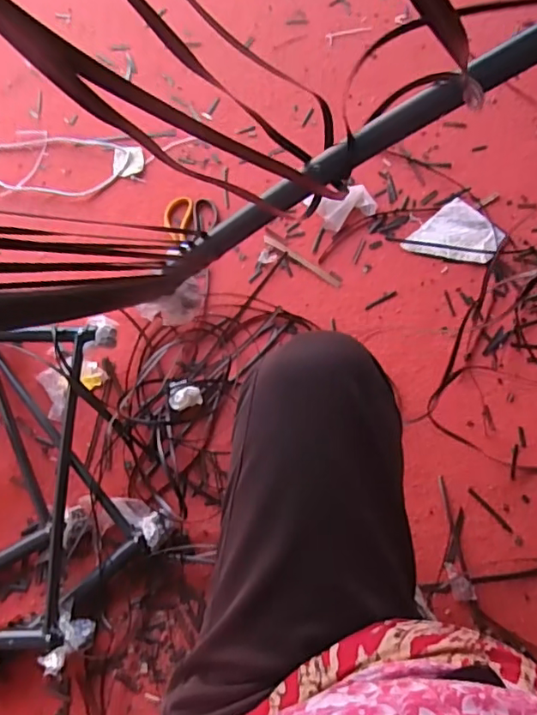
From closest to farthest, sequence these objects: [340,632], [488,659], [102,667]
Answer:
1. [488,659]
2. [340,632]
3. [102,667]

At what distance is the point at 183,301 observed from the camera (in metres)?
0.558

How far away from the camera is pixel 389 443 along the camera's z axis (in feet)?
1.687

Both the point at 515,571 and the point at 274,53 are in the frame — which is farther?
the point at 274,53

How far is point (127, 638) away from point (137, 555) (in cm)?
11.6

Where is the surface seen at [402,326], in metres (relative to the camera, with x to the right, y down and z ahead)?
(0.247, -0.058, 1.016)

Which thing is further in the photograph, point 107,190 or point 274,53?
point 274,53

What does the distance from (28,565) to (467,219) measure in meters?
1.006

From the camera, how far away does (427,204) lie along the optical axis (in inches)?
44.52

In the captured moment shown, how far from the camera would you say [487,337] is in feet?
3.278

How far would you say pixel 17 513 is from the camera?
2.942 ft

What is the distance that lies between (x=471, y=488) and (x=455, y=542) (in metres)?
0.092

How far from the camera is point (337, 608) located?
1.455 feet

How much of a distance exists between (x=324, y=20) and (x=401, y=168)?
495mm

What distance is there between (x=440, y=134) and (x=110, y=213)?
0.721 m

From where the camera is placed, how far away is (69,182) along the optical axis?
1.149 metres

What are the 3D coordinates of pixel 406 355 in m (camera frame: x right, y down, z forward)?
(0.247, -0.004, 0.989)

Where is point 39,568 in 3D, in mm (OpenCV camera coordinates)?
(-351, 325, 848)

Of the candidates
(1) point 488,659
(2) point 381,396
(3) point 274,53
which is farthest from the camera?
(3) point 274,53

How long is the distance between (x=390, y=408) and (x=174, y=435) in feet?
1.631

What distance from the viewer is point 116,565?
2.683 ft

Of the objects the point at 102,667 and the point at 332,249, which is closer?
the point at 102,667

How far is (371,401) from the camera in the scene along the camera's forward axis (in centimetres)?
51.0
